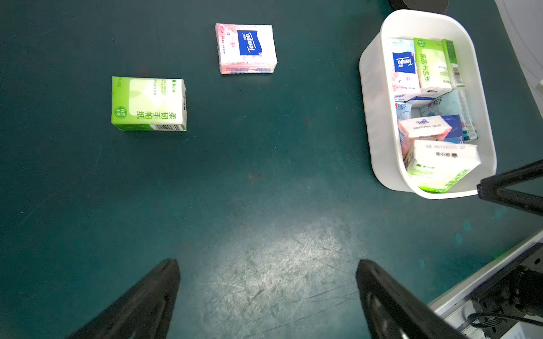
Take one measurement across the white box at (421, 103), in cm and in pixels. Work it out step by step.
Actual size ≈ 16.8 cm
Opposite edges: (364, 112), (484, 95)
Size in pixels = √((484 − 364)² + (112 − 95)²) = 121 px
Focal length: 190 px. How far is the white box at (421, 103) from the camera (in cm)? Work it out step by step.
Depth = focal length × actual size / size in pixels = 190 × 16.8 / 121 = 26.4 cm
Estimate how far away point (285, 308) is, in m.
0.240
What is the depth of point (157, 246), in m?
0.219
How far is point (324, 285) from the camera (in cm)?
25.4
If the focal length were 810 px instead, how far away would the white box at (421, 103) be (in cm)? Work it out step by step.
Depth = focal length × actual size / size in pixels = 810 × 16.8 / 121 = 112.5 cm
